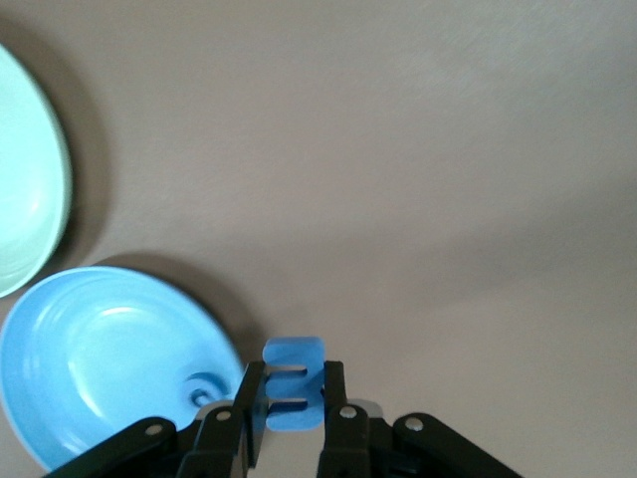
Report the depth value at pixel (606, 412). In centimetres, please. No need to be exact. Seen from the camera, pixel (606, 412) lies at a depth of 25 centimetres.
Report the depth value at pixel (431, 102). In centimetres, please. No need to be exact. Seen from the camera, pixel (431, 102) lies at a depth of 23 centimetres.
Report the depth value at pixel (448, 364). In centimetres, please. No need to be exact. Seen from the camera, pixel (448, 364) lies at a depth of 26 centimetres.
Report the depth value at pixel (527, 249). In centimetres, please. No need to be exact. Seen from the camera, pixel (527, 249) lies at a depth of 24 centimetres.
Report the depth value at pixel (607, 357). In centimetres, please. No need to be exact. Seen from the camera, pixel (607, 357) lies at a depth of 25 centimetres.
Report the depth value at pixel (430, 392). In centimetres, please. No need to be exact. Seen from the camera, pixel (430, 392) lies at a depth of 27 centimetres.
